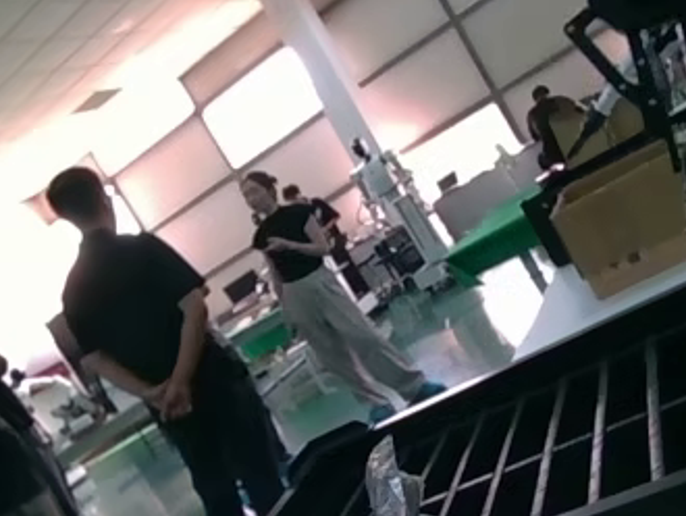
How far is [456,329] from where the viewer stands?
5249 mm

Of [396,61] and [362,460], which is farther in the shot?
[396,61]

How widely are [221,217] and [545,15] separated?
330.9 centimetres

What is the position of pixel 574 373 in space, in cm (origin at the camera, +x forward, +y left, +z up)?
(66.6, -19.3, -9.6)

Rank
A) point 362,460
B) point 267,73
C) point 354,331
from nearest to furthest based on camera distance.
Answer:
point 362,460 → point 354,331 → point 267,73

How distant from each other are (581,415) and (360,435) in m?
0.234

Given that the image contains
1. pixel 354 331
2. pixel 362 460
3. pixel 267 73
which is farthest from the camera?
pixel 267 73

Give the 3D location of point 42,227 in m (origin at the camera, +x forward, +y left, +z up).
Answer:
(7.048, 2.537, 0.244)

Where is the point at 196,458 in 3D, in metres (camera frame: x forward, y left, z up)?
(2.604, 0.470, -0.647)

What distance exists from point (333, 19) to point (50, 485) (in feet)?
18.032

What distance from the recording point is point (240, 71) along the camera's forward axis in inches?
284.28

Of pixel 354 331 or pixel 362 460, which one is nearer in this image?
pixel 362 460

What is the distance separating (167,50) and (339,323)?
14.037 ft

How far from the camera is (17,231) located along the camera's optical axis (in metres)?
7.048

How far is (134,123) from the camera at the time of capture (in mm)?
7436

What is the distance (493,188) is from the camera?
666.9 cm

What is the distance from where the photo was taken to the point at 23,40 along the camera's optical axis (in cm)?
599.9

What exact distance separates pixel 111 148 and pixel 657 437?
24.362 ft

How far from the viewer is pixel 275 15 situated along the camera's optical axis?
720.2cm

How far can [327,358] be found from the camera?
412.4cm

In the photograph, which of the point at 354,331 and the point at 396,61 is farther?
the point at 396,61

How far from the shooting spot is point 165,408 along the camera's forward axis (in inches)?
98.37

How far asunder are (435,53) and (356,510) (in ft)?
22.190
